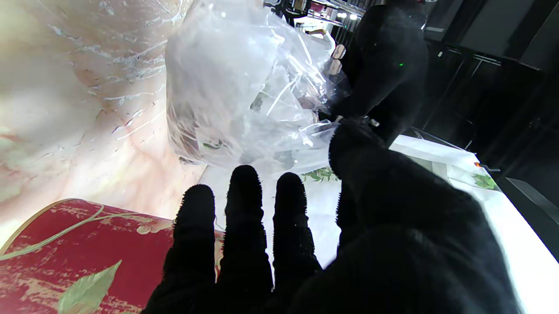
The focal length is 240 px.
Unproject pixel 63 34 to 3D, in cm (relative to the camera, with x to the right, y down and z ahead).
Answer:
(-15.9, -8.6, 16.9)

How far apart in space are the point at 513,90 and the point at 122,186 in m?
3.164

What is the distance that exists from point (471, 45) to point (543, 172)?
4.447 feet

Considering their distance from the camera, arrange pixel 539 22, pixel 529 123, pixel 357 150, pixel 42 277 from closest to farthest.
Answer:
pixel 357 150 → pixel 42 277 → pixel 539 22 → pixel 529 123

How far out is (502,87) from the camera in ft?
7.619

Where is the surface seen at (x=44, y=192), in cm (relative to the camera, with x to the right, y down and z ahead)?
(-19.0, 3.1, 18.6)

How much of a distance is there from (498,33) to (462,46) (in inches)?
11.29

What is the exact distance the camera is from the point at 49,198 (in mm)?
192

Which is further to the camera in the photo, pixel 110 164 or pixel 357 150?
pixel 110 164

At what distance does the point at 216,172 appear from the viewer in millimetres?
715

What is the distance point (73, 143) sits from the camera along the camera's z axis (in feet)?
0.662

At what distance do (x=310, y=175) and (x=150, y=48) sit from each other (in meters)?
0.569

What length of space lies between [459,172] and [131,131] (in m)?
1.142

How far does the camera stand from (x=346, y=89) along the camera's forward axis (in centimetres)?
20.3

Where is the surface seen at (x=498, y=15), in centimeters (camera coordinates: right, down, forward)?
(167.2, -108.5, 181.9)

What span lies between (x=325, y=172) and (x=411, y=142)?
543 mm

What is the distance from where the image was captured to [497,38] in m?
1.938

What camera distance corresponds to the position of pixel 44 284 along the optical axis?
15.8 centimetres

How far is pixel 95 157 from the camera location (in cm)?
23.4

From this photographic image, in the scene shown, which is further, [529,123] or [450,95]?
[450,95]

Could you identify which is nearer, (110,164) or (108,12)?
(108,12)

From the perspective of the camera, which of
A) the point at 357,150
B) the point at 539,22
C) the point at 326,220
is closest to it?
the point at 357,150

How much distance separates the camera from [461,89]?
2.540 metres
